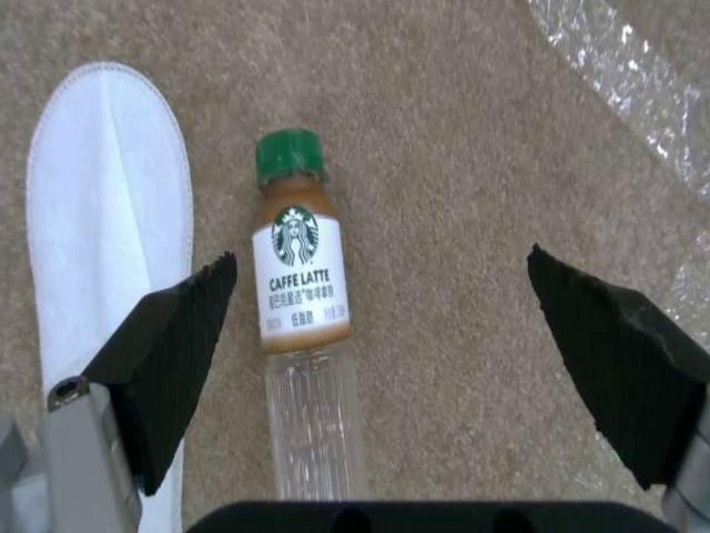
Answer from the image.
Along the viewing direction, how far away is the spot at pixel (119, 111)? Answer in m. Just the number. 0.232
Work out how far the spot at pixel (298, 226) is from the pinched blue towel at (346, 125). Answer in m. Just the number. not visible
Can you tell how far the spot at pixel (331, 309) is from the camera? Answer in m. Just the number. 0.196
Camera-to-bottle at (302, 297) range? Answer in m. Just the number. 0.190
